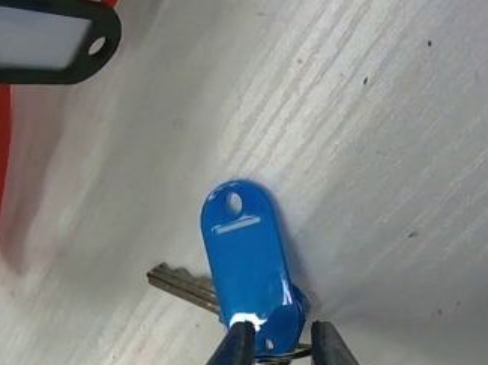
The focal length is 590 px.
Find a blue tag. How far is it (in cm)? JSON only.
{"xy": [257, 293], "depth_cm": 15.4}
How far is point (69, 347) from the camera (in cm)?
20.1
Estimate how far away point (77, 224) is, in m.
0.183
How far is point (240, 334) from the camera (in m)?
0.131
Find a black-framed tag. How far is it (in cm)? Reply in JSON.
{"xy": [3, 32], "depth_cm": 11.7}
